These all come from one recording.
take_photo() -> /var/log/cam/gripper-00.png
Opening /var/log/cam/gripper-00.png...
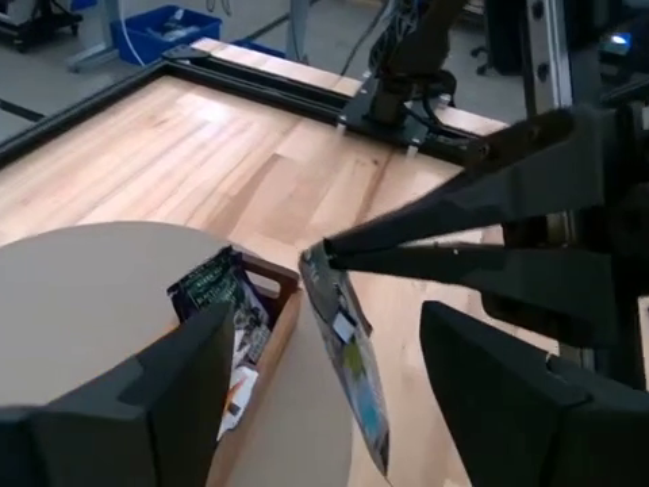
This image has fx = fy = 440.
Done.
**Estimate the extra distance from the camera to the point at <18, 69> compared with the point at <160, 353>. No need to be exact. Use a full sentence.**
The point at <18, 69> is farther from the camera than the point at <160, 353> by 225 cm.

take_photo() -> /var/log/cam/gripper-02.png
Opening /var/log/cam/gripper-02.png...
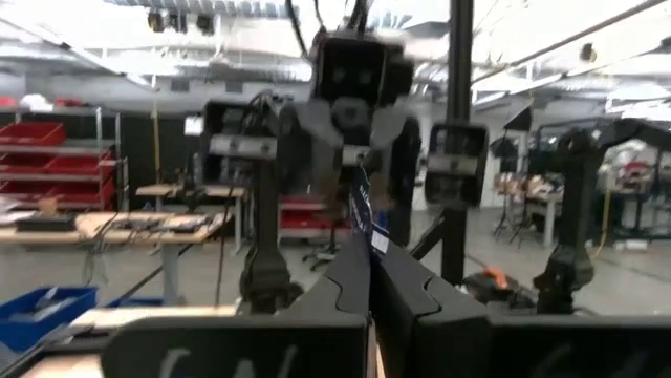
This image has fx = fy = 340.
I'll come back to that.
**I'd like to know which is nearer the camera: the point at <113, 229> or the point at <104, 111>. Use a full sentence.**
Of the point at <113, 229> and the point at <104, 111>, the shallower in depth is the point at <113, 229>.

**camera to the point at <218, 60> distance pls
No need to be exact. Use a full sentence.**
The point at <218, 60> lies at roughly 442 cm from the camera.

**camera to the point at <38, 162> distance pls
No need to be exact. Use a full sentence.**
Measured from the camera, the point at <38, 162> is 393 cm away.

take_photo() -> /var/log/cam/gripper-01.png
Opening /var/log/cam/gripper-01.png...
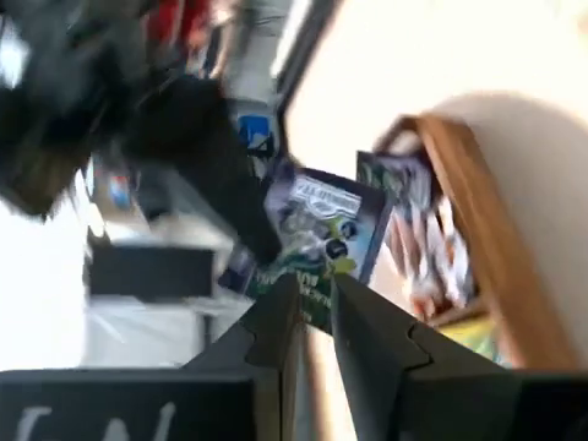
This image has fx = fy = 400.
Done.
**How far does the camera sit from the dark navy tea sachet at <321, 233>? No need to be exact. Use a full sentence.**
The distance between the lens and the dark navy tea sachet at <321, 233> is 18 cm.

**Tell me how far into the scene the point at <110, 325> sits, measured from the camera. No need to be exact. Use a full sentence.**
The point at <110, 325> appears at a camera distance of 455 cm.

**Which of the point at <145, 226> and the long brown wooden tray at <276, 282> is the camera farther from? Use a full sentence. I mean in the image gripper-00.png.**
Seen from the camera, of the point at <145, 226> and the long brown wooden tray at <276, 282> the further one is the point at <145, 226>.

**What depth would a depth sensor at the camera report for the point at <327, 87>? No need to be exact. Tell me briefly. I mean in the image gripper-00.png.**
The camera depth at the point at <327, 87> is 73 cm.

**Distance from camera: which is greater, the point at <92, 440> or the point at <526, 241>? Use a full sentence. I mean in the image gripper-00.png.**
From the camera's viewpoint, the farther of the point at <92, 440> and the point at <526, 241> is the point at <526, 241>.

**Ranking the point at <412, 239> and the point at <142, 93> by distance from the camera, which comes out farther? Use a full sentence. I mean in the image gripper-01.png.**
Checking the point at <412, 239> against the point at <142, 93>, the farther from the camera turns out to be the point at <412, 239>.

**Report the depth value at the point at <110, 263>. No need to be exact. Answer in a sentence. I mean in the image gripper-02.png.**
The distance from the camera to the point at <110, 263> comes out to 329 cm.

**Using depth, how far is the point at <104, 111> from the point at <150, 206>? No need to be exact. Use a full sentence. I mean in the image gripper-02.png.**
The distance of the point at <104, 111> from the point at <150, 206> is about 137 cm.

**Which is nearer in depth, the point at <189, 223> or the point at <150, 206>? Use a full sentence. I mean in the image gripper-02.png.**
In the comparison between the point at <189, 223> and the point at <150, 206>, the closer to the camera is the point at <189, 223>.

